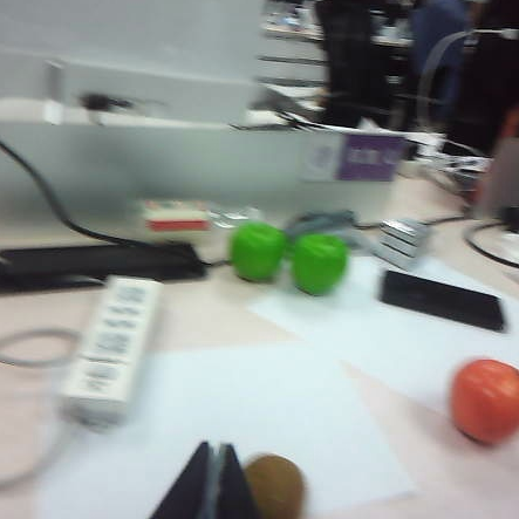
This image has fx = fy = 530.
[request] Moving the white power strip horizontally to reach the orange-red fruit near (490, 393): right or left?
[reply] right
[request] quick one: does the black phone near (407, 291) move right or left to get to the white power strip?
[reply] left
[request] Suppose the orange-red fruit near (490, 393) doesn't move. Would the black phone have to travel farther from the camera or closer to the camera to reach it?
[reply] closer
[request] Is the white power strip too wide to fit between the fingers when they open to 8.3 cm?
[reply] no
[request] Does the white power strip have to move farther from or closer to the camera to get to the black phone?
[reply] farther
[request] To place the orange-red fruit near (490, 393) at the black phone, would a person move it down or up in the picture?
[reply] up
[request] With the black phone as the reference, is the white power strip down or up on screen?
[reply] down
